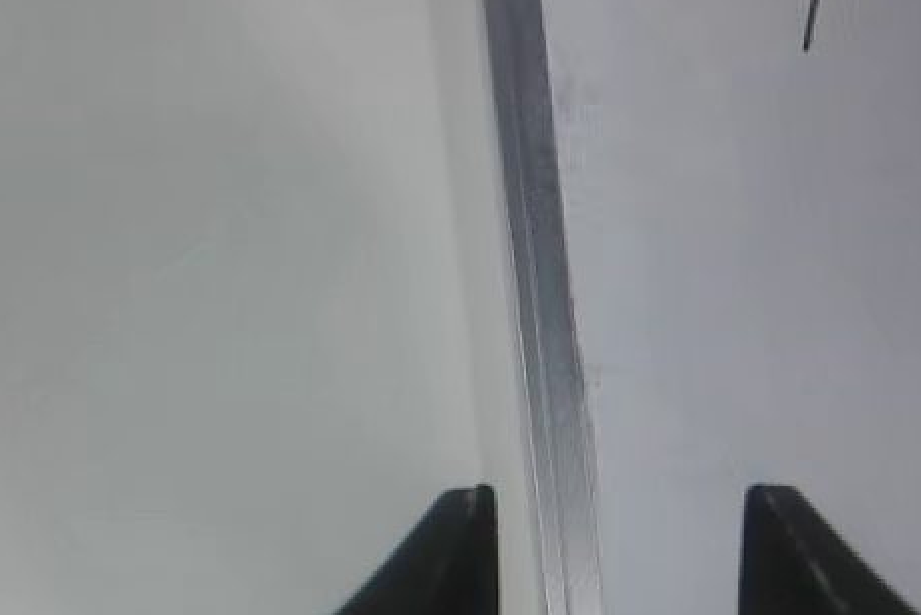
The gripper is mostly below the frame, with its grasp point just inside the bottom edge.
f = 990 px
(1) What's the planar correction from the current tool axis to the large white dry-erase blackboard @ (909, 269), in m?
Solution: Right 0.097 metres and down 0.033 metres.
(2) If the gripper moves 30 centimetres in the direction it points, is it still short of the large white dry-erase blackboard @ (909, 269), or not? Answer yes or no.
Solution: No.
